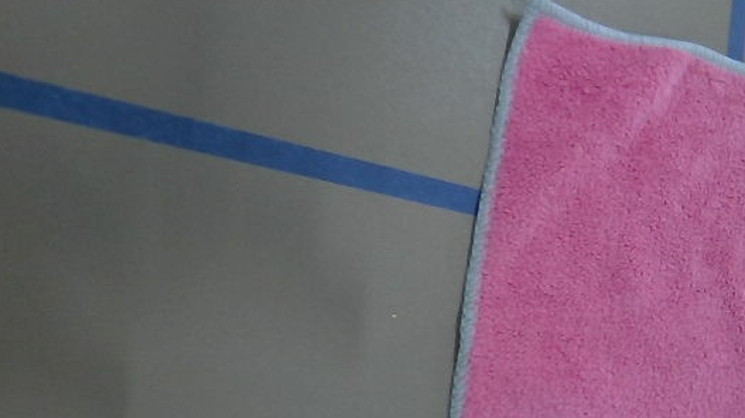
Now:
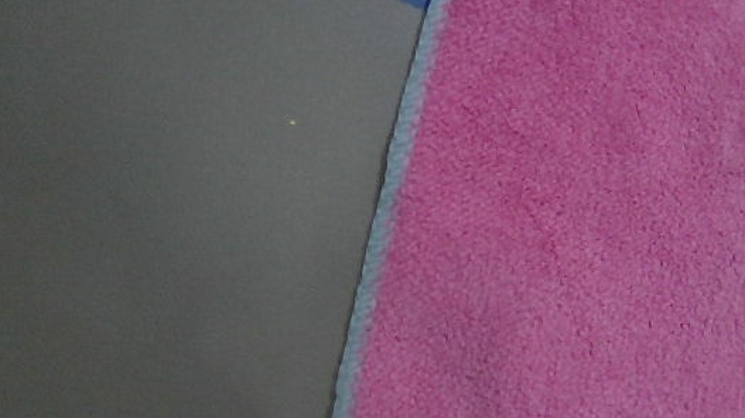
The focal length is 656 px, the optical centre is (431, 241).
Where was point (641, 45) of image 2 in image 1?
[628, 210]
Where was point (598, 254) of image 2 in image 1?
[609, 371]
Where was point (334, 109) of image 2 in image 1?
[420, 301]
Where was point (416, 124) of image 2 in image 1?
[477, 302]
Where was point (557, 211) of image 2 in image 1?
[579, 345]
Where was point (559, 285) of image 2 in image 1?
[584, 400]
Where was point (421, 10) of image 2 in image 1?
[473, 217]
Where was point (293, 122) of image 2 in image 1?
[394, 316]
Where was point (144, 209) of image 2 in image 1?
[305, 398]
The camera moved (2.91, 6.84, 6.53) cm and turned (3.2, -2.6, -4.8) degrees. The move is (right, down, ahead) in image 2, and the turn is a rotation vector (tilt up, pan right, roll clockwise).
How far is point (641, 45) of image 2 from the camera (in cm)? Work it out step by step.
Match in image 1: (628, 210)
Lens distortion: small
Without the rotation = (628, 210) rotated by (-3.2, 2.6, 4.8) degrees = (661, 265)
Parallax in y = 265 - 45 = 220 px
Pixels from centre = 265 - 241 = 24 px
Depth = (focal length * move down - pixels from centre * move ahead) / parallax = (656 * 6.84 - 24 * 6.53) / 220 = (4487.04 - 156.72) / 220 = 4330.32 / 220 = 19.7 cm
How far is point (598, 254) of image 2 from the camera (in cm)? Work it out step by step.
Match in image 1: (609, 371)
Lens distortion: small
Without the rotation = (609, 371) rotated by (-3.2, 2.6, 4.8) degrees = (631, 428)
Parallax in y = 428 - 254 = 174 px
Pixels from centre = 428 - 241 = 187 px
Depth = (focal length * move down - pixels from centre * move ahead) / parallax = (656 * 6.84 - 187 * 6.53) / 174 = (4487.04 - 1221.11) / 174 = 3265.93 / 174 = 18.8 cm
